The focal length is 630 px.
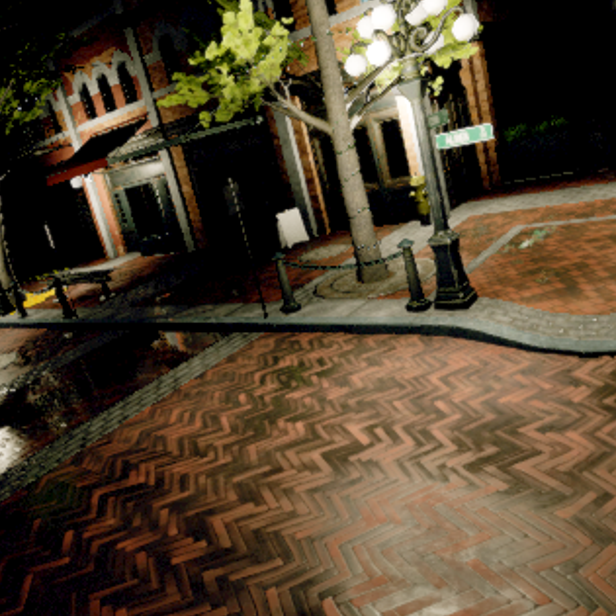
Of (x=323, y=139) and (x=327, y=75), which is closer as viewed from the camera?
(x=327, y=75)

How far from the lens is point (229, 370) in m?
7.73

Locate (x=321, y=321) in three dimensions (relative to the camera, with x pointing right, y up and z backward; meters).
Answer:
(0.13, -0.18, -8.31)

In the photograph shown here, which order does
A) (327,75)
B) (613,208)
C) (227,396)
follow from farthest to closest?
(613,208)
(327,75)
(227,396)

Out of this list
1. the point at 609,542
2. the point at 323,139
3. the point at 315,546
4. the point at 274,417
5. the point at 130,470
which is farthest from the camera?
the point at 323,139

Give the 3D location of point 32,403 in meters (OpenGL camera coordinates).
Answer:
(-3.83, -1.34, -8.18)

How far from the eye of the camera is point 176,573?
423cm

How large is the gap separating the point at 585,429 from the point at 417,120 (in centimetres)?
372

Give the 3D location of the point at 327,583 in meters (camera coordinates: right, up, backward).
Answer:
(0.09, -1.68, -3.92)

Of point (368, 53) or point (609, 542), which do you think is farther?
point (368, 53)

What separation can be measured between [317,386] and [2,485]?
342cm

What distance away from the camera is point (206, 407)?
6793 mm

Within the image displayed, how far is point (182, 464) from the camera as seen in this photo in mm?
5672

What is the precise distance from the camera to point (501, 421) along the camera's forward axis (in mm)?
5380

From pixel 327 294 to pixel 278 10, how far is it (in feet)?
23.1

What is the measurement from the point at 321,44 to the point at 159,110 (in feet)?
26.8

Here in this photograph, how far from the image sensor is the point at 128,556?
4.50 m

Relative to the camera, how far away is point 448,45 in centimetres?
947

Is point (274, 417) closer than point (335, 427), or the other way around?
point (335, 427)

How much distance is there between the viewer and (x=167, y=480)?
5453 mm

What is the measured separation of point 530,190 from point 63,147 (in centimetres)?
1348

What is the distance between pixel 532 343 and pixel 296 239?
793 centimetres

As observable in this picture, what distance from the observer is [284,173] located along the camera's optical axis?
14412 mm
